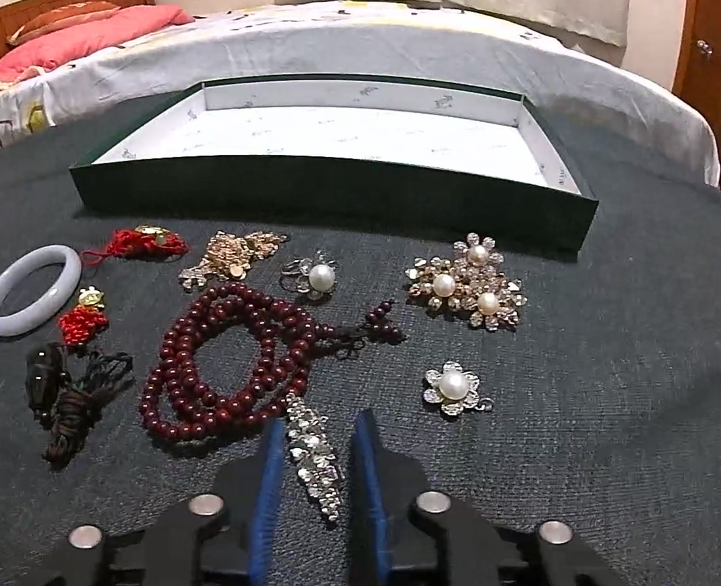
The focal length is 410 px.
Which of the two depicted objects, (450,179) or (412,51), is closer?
(450,179)

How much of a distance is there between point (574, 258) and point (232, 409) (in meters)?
0.19

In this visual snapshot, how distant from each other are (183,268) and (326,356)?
0.297ft

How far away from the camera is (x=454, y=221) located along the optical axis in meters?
0.20

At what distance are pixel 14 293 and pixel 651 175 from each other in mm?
529

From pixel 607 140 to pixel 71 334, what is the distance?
1.760 feet

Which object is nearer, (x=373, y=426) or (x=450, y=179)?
(x=373, y=426)

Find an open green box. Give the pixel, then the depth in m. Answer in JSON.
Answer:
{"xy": [315, 196], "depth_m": 0.207}

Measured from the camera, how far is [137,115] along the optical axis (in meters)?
0.42

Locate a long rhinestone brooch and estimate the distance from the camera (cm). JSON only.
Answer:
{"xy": [315, 466], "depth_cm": 11.5}

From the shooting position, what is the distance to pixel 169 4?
1642mm

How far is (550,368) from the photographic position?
14.5 cm

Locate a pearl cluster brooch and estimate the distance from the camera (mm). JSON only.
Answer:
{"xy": [473, 285], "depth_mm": 161}

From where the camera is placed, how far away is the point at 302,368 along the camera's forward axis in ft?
0.45

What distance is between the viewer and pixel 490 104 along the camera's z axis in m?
0.34

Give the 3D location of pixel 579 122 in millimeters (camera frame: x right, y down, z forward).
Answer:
(302, -236, 456)

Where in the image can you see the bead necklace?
(223, 374)

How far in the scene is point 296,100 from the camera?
36.4cm

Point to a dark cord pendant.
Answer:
(72,393)

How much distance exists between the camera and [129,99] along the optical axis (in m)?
0.59

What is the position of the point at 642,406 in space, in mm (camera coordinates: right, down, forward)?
(117, 42, 130)

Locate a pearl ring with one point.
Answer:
(315, 278)

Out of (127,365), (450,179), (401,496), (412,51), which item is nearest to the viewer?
(401,496)
